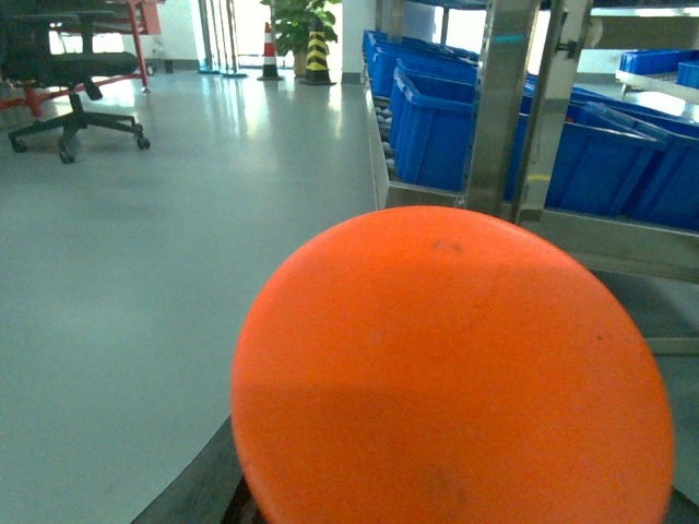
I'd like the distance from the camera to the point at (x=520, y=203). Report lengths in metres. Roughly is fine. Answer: 0.70 m
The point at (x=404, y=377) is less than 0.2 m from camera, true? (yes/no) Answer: yes
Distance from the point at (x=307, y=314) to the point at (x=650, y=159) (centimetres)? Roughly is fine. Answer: 96 cm
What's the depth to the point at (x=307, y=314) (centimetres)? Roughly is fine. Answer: 8 cm
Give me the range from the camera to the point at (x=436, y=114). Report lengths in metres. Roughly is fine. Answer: 0.77 m
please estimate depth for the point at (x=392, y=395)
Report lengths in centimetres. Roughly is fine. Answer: 7 cm
